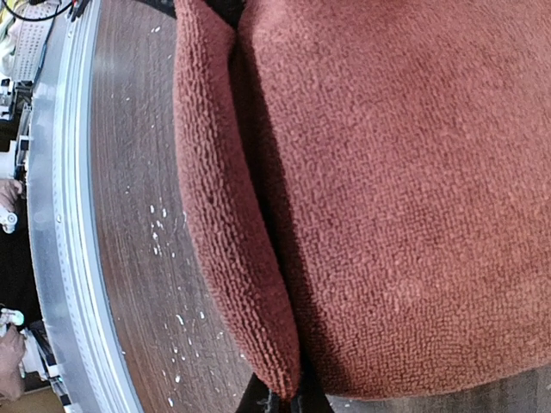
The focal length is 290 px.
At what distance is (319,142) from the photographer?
78 mm

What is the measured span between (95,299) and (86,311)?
47 millimetres

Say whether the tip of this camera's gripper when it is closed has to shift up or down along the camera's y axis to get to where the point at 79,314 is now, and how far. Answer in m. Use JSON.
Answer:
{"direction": "down", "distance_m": 0.072}

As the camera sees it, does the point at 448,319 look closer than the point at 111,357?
Yes

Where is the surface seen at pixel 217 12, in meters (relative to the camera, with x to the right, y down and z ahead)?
(-0.022, -0.068, 0.086)

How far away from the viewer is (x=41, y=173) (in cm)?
39.2

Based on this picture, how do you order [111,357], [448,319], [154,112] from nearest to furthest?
[448,319] < [154,112] < [111,357]

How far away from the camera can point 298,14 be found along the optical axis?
0.257 feet

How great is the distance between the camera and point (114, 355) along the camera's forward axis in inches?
8.47

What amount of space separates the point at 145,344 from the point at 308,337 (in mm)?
150

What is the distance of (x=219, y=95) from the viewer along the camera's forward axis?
3.03 inches

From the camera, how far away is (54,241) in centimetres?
32.4

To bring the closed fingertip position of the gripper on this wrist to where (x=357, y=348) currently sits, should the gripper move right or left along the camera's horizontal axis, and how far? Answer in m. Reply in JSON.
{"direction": "right", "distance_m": 0.020}

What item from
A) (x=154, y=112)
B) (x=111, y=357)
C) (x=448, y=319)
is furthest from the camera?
(x=111, y=357)

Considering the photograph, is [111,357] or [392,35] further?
[111,357]

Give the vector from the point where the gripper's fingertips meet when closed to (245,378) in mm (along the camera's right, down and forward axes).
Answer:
(-17, 24, 23)

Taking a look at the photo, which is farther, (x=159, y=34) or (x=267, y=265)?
(x=159, y=34)

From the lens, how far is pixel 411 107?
2.64 inches

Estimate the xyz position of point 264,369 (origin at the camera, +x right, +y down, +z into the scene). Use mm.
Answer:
(-4, 43, 68)

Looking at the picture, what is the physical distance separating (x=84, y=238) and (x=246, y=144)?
23.3cm

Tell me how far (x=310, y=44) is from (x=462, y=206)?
62mm

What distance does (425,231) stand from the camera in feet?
0.214

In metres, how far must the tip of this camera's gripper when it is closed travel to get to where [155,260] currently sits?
0.096

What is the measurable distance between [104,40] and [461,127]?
11.89 inches

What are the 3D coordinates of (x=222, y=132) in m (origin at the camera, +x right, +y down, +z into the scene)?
(-0.015, -0.019, 0.076)

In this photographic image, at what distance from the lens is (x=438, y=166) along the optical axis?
0.209 ft

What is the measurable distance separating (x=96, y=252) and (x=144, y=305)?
8.8cm
